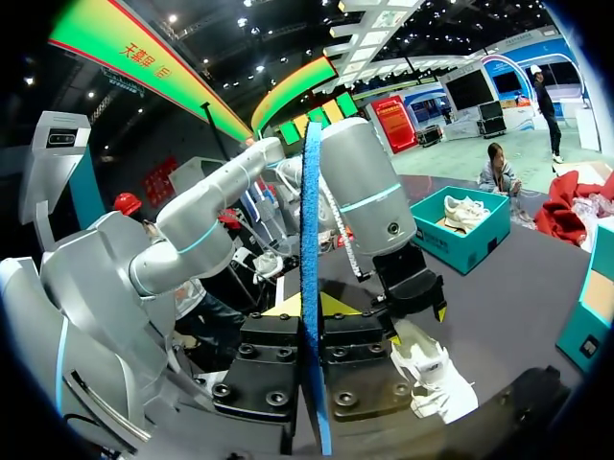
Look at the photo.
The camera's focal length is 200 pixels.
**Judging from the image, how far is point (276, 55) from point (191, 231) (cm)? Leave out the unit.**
771

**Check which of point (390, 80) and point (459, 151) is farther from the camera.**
point (390, 80)

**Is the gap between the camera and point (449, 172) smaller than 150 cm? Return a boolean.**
false

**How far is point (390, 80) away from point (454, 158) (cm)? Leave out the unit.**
609

